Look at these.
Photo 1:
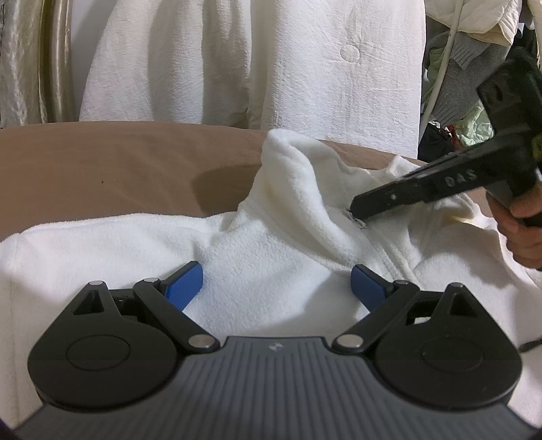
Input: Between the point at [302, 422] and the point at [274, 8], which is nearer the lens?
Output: The point at [302, 422]
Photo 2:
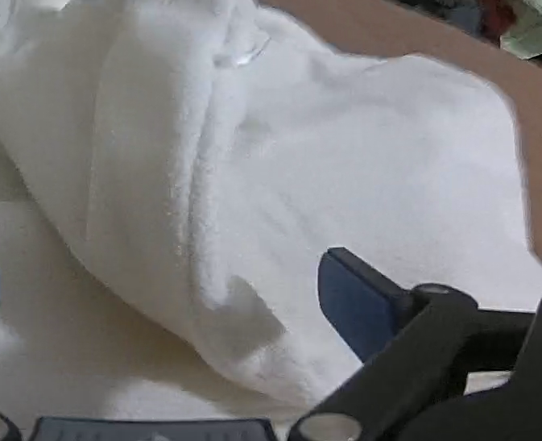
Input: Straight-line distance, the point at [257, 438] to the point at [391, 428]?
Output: 18 millimetres
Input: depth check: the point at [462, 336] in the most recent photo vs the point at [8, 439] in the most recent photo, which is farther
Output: The point at [462, 336] in the most recent photo
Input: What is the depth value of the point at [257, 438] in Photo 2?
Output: 69 millimetres
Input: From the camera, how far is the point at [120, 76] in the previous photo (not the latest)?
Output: 332 millimetres
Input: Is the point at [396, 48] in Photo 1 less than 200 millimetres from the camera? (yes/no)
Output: No
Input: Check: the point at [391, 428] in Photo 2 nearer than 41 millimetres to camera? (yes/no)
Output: No
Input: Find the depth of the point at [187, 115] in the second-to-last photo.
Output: 374 millimetres
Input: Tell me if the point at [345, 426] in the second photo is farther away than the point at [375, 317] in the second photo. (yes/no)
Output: No
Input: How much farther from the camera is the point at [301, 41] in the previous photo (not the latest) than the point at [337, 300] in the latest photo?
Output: 173 millimetres
